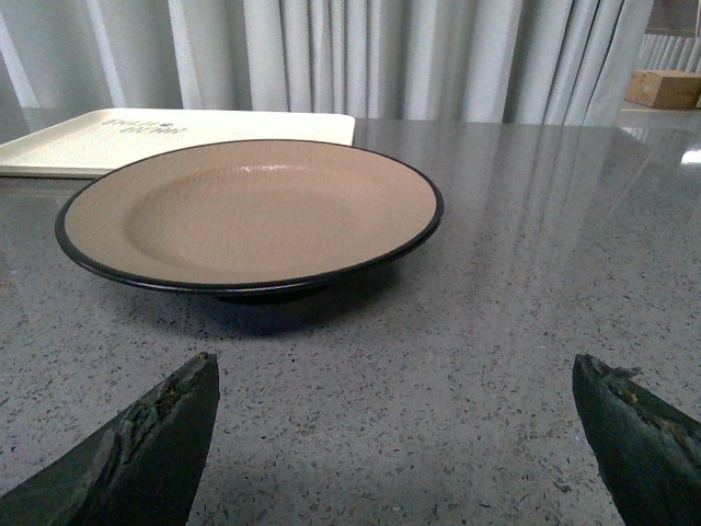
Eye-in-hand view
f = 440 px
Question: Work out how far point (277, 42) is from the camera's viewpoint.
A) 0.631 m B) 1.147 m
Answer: A

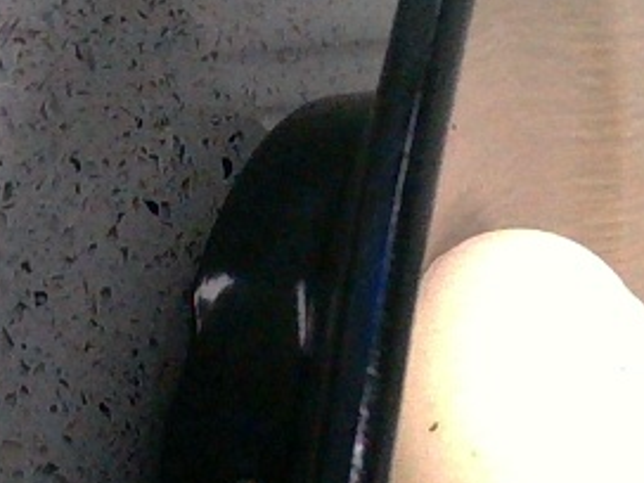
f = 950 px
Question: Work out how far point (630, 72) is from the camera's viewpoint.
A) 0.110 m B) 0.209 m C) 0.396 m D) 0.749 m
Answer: B

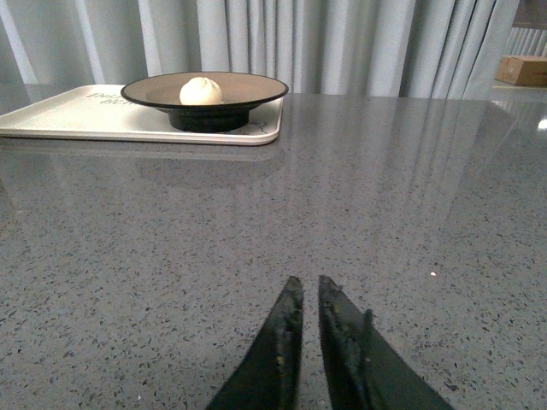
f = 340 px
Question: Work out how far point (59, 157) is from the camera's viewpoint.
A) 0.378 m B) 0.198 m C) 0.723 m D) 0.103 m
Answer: A

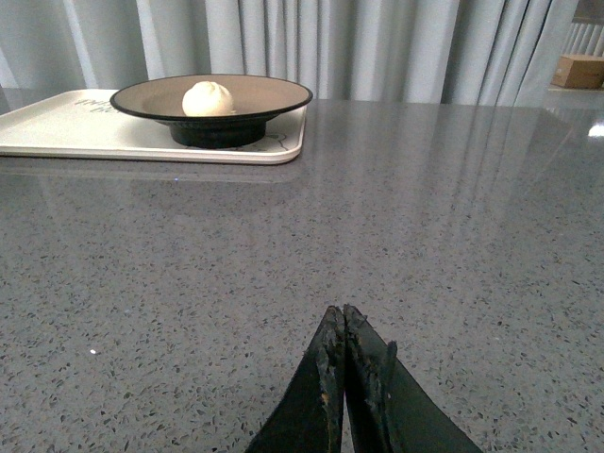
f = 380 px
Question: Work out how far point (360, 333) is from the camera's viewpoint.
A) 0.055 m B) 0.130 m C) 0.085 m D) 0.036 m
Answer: C

